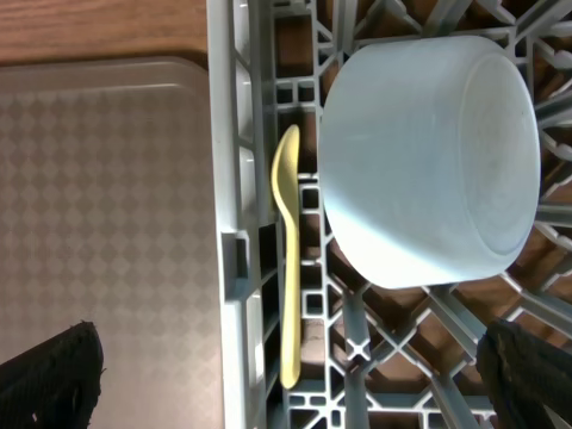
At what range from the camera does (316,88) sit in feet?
0.788

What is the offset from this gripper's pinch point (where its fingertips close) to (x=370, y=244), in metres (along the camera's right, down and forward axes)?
(0.033, -0.023, 0.056)

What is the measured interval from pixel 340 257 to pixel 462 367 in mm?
100

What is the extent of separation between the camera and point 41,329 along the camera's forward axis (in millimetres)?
287

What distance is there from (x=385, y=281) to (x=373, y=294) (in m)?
0.095

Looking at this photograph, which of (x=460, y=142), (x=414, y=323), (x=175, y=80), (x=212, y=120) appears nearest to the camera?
(x=460, y=142)

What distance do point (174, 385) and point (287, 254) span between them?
13.5cm

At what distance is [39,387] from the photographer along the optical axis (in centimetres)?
7.4

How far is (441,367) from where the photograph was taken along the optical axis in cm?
25.2

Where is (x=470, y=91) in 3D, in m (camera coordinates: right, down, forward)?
(0.065, -0.044, 0.136)

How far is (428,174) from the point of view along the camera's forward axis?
0.134 m

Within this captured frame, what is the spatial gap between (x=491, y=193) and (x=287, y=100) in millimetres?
142

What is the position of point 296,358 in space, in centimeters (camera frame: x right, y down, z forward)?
(0.6, 8.7, 23.4)

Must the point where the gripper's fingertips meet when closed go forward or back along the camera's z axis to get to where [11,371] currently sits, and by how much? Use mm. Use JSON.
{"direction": "back", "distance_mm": 25}

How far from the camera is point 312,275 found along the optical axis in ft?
0.827

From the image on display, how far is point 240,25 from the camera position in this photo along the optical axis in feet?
0.607

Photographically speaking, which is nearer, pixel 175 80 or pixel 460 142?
pixel 460 142

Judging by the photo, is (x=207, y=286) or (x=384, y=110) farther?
(x=207, y=286)

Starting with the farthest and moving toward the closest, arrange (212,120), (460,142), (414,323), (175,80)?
(175,80)
(414,323)
(212,120)
(460,142)

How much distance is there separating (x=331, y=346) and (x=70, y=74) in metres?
0.265

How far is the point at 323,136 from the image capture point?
151 mm

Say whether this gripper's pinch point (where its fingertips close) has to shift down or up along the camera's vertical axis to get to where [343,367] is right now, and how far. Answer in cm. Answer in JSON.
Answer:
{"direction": "down", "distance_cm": 6.4}

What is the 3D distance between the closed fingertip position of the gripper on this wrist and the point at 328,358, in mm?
164

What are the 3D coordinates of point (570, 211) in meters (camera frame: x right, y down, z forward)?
(0.133, -0.001, 0.180)

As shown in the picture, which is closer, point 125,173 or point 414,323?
point 414,323

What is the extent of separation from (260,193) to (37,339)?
220 millimetres

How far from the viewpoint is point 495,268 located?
0.152 metres
